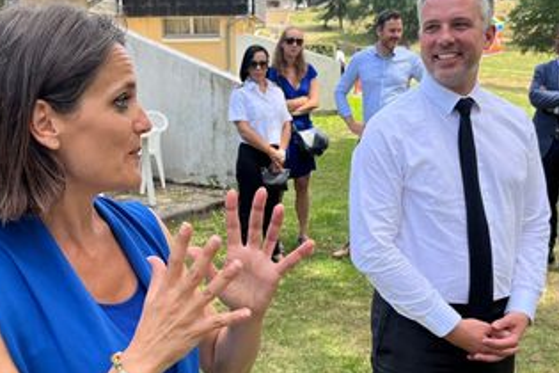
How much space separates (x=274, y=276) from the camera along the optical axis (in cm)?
153

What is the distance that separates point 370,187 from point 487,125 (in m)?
0.43

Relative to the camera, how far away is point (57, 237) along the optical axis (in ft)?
4.47

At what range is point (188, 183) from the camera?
9410 millimetres

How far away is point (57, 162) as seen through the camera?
1.30 metres

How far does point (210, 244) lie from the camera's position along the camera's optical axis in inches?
46.7

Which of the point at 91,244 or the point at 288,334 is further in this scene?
the point at 288,334

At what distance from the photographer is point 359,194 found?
8.17 feet

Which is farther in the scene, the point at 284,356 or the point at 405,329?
the point at 284,356

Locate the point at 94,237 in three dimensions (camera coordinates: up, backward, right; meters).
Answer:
(-0.10, -1.44, -0.35)

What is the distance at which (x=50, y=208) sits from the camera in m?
1.30

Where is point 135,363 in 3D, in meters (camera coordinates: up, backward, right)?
(-0.26, -1.10, -0.21)

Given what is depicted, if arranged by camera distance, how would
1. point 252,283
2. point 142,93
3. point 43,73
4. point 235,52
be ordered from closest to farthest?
point 43,73, point 252,283, point 142,93, point 235,52

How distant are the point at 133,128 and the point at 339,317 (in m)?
4.29

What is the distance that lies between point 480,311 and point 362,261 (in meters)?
0.41

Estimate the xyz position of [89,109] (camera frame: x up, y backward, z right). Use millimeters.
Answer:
(129, -1282, -319)

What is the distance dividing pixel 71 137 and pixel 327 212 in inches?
278

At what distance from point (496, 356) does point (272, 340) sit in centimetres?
279

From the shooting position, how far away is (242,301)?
1529 millimetres

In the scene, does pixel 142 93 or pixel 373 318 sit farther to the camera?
pixel 142 93

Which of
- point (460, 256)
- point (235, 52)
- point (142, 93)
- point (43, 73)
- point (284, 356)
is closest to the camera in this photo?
point (43, 73)

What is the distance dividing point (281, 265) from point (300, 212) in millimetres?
5393

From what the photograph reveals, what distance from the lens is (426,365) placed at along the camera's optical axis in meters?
2.42
